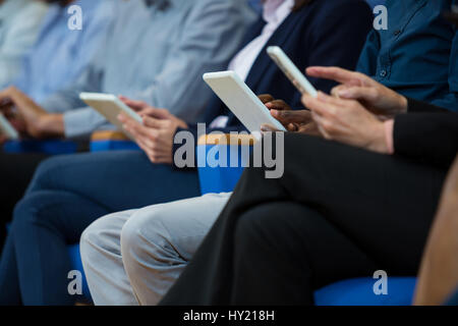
Which of the black trousers at (313, 226) and the grey trousers at (146, 249) is at the front, depth-wise?

black trousers

Please tell me the depth of the shirt cuff at (389, 136) as seen from the camera. (Unit: m) Digits only.

1.68

What's the depth to the white digital tablet at (241, 101)? (Unit: m) Digits only.

1.96

